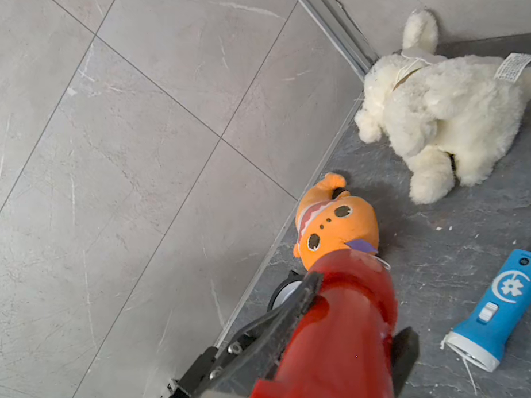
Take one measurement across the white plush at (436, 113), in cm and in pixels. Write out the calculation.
Real span ≈ 21.0 cm
Endpoints: (365, 77), (507, 150)
Span in the image = sqrt((507 - 365)^2 + (150 - 77)^2) = 160 px
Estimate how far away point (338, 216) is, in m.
0.519
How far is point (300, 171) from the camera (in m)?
0.798
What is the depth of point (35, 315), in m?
0.660
